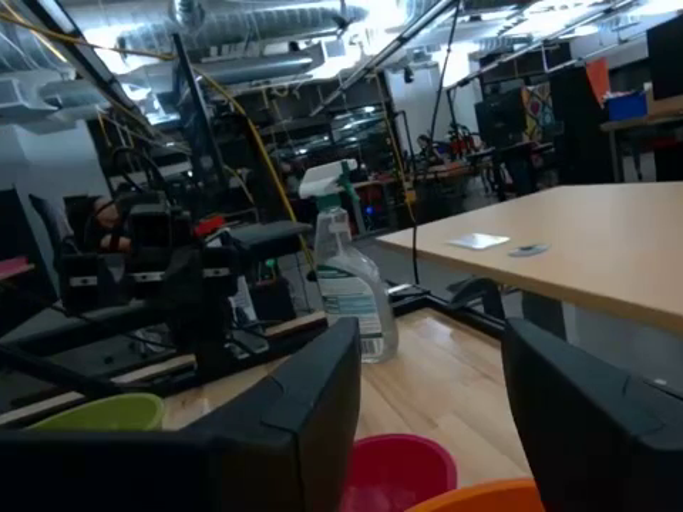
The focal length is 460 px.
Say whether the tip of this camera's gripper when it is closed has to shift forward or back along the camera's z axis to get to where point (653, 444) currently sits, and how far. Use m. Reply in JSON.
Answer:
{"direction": "back", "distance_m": 0.055}

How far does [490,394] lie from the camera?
1.516ft

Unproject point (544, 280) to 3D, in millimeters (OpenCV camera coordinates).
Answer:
(301, 37, 662)

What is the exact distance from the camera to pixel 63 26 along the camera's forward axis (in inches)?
126.55

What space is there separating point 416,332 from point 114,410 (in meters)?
0.393

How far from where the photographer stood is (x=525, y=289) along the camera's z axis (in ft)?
2.344

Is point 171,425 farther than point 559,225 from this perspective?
No

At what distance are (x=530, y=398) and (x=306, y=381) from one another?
45 millimetres

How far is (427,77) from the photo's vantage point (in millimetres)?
5398

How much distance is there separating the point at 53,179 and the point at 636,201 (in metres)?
5.568

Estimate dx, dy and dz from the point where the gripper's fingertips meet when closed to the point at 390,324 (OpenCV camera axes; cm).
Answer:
(4.5, 7.2, 50.2)

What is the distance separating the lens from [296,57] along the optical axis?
5014mm

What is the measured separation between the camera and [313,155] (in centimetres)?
538.0

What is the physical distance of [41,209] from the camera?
3955 millimetres

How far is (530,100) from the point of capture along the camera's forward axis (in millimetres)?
4149

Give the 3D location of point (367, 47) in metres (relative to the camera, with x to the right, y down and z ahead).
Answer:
(0.304, -2.359, 5.225)

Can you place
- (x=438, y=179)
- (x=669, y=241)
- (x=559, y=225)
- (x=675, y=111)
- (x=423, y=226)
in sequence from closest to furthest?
1. (x=669, y=241)
2. (x=559, y=225)
3. (x=423, y=226)
4. (x=675, y=111)
5. (x=438, y=179)

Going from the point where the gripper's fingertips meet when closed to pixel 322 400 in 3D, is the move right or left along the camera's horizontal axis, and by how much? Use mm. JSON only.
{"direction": "left", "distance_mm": 23}

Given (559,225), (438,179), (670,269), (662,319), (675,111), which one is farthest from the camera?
(438,179)

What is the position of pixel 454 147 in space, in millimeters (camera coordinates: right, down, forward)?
(1247, -1196, 5001)

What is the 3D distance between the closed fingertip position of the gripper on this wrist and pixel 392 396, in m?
0.430

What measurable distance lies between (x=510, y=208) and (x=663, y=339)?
2.972 ft

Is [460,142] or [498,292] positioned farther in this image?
[460,142]

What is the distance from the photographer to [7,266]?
317.1cm

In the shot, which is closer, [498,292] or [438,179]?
[498,292]

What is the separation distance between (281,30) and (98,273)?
174.01 inches

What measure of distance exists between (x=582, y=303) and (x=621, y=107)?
3.585 m
